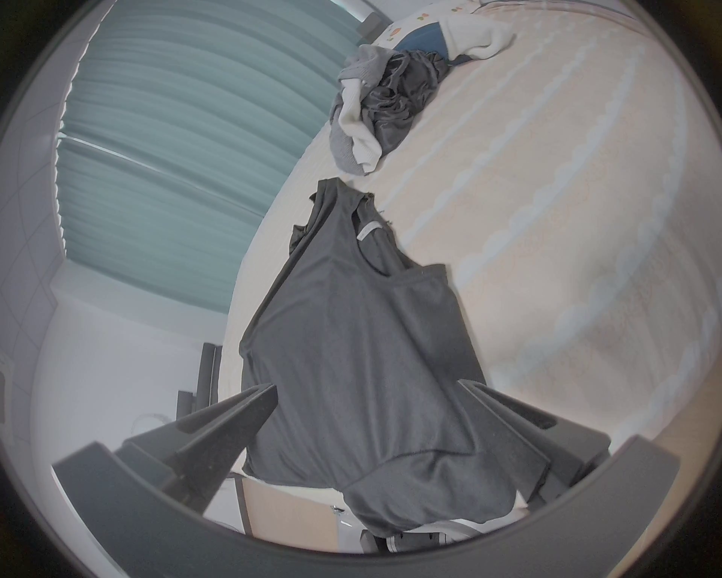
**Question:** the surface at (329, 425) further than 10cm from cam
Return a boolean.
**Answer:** true

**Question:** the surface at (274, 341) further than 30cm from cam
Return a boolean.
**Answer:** true

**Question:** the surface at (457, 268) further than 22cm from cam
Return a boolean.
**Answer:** false

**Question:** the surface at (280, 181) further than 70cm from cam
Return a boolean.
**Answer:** true

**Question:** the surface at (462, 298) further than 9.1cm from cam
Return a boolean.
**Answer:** true

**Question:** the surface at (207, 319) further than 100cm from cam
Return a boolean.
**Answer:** true

